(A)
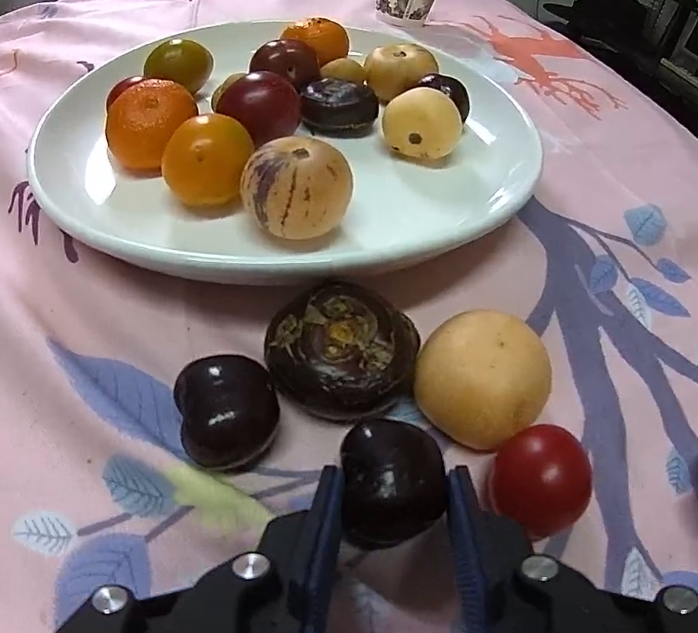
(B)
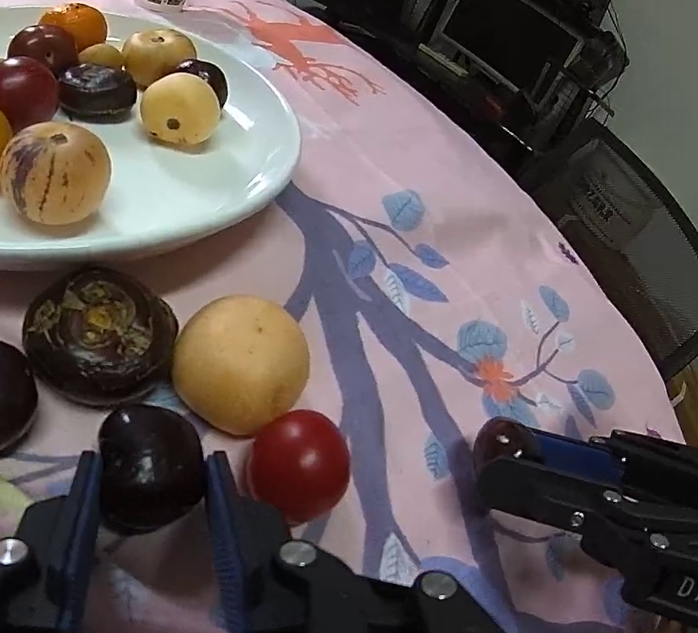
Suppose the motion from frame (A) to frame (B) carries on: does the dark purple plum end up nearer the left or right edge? left
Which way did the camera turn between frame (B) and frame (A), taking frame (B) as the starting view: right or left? left
